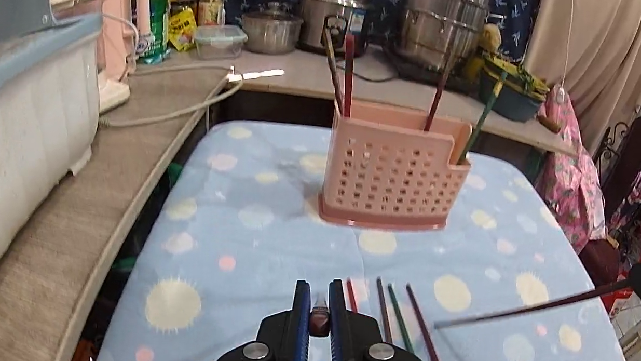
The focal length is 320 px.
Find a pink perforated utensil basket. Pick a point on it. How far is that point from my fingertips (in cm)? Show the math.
Where the fingertips would meet: at (318, 288), depth ≈ 13.1 cm
Pink perforated utensil basket: at (391, 174), depth ≈ 37.6 cm
Ahead = object depth − fingertip depth = 37.6 − 13.1 = 24.5 cm
Right of the fingertips ≈ 8.7 cm
Down from the fingertips ≈ -7.1 cm
Distance = √(ahead² + right² + down²) = √(24.5² + 8.7² + (-7.1)²) = 27.0 cm
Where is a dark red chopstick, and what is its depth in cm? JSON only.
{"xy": [426, 334], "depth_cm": 30.9}
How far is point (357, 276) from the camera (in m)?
0.362
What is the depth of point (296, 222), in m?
0.416
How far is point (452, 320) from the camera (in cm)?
32.7
